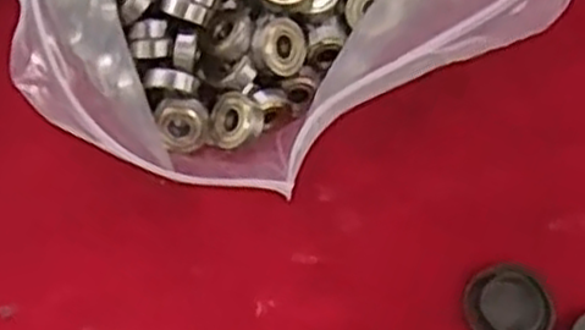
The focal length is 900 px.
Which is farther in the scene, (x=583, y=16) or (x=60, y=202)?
(x=583, y=16)

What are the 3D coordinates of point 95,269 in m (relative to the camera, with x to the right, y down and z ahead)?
(-0.076, 0.040, 0.341)

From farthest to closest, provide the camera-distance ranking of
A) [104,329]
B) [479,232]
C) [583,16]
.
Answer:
1. [583,16]
2. [479,232]
3. [104,329]

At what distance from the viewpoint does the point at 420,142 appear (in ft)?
1.242

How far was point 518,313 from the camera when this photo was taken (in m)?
0.346

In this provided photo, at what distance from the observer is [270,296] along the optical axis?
1.125 feet

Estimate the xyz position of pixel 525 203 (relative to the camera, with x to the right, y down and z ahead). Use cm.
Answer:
(9.4, 1.6, 37.3)

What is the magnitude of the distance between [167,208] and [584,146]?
17.3 cm

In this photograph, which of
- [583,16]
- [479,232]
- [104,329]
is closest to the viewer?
[104,329]

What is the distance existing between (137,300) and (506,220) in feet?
0.492

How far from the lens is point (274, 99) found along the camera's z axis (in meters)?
0.343

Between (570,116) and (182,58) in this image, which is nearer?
(182,58)

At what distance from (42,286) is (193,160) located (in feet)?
0.247

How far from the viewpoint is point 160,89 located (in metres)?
0.331

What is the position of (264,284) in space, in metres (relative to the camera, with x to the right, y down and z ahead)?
(-0.011, 0.046, 0.344)

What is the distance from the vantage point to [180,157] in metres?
0.335

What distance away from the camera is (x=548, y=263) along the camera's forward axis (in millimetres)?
363

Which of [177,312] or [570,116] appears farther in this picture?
[570,116]

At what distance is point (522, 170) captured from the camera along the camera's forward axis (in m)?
0.378

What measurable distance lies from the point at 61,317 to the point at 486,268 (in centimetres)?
16.4

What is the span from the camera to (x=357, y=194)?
0.365 metres

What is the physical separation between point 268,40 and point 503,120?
0.113 metres
